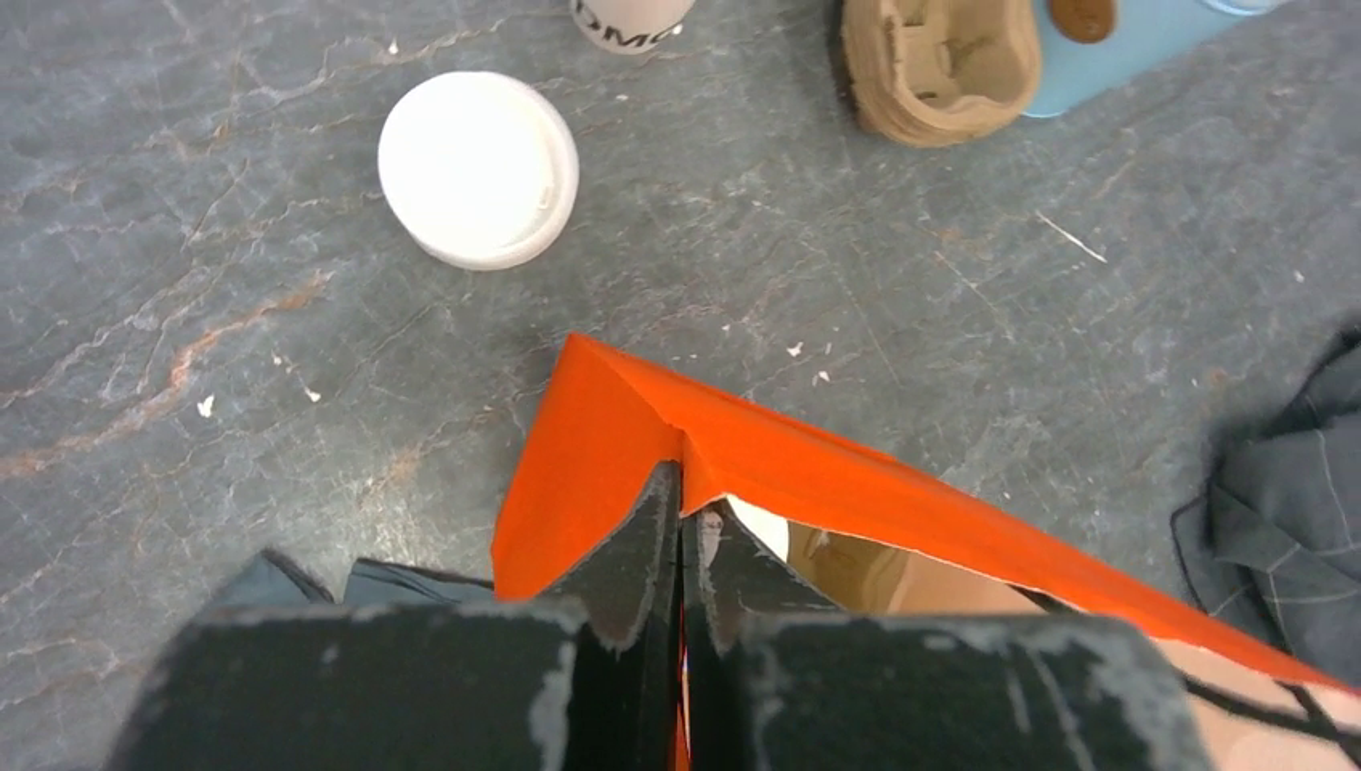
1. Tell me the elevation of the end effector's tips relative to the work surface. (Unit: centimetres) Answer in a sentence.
The tool tip's height over the work surface is 24.6 cm.
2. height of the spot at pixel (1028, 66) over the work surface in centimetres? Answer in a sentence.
Relative to the work surface, the height of the spot at pixel (1028, 66) is 7.0 cm.
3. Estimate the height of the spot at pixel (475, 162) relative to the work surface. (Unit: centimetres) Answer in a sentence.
The spot at pixel (475, 162) is 4.0 cm above the work surface.
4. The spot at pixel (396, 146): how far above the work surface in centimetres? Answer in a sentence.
Relative to the work surface, the height of the spot at pixel (396, 146) is 4.4 cm.
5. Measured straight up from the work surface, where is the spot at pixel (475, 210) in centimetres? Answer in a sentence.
Relative to the work surface, the height of the spot at pixel (475, 210) is 3.7 cm.
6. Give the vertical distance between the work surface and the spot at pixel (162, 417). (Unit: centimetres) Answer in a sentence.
The spot at pixel (162, 417) is 0.0 cm above the work surface.
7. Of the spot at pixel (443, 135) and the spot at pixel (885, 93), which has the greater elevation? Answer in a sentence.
Of the spot at pixel (443, 135) and the spot at pixel (885, 93), the spot at pixel (885, 93) is higher.
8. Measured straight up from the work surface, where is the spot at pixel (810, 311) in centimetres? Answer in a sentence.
Relative to the work surface, the height of the spot at pixel (810, 311) is 0.0 cm.
